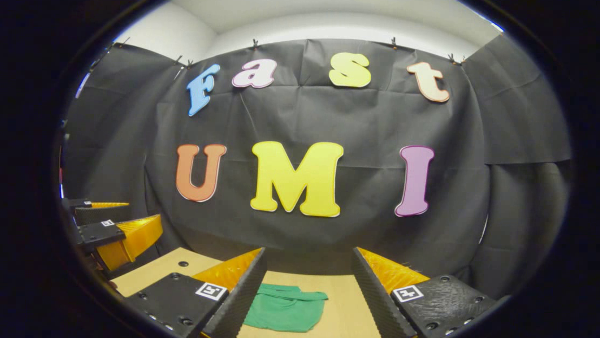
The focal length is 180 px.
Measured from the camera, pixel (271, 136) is 69.2 cm away.
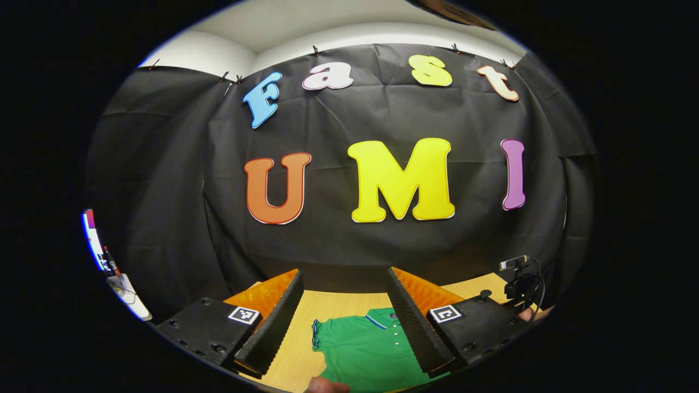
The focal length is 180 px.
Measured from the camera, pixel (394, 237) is 52.2 cm away.
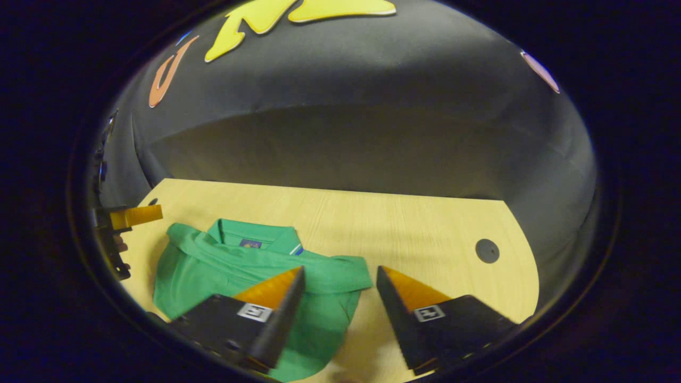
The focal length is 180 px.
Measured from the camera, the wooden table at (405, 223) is 25.5 cm away.
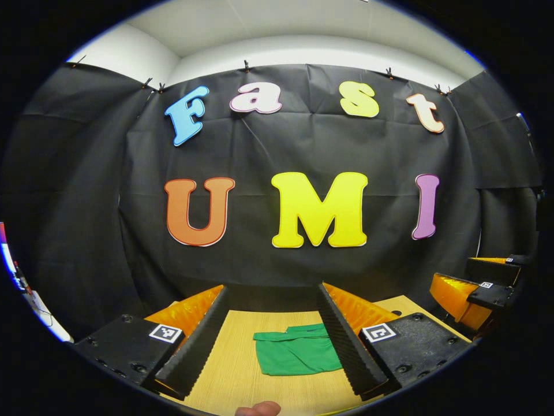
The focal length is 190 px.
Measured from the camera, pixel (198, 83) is 56.1 cm away.
